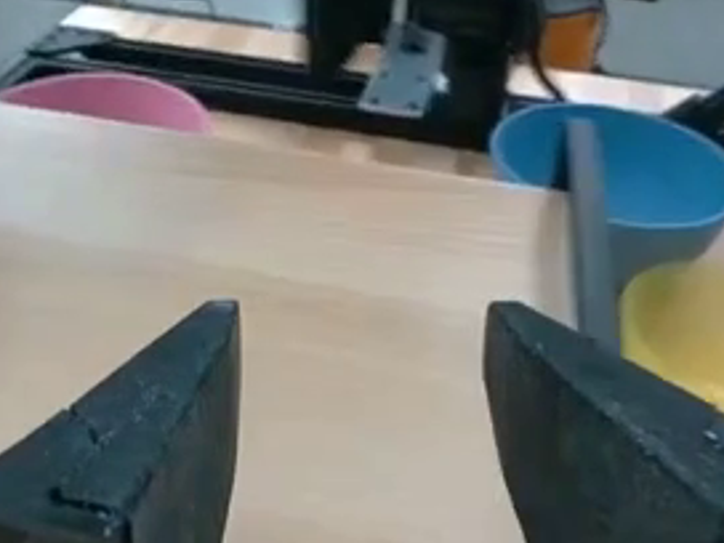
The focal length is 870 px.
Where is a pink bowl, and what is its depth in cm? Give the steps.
Position in the image: (115, 97)
Endpoints: (27, 82), (209, 111)
Size in pixels = √((209 − 27)² + (111 − 82)²) = 184 px
Physical size ≈ 12.7 cm
Distance from the camera = focal length × physical size / size in pixels = 870 × 12.7 / 184 = 60.0 cm
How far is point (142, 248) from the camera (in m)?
0.303
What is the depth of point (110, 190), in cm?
33.3
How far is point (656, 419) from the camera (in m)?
0.073
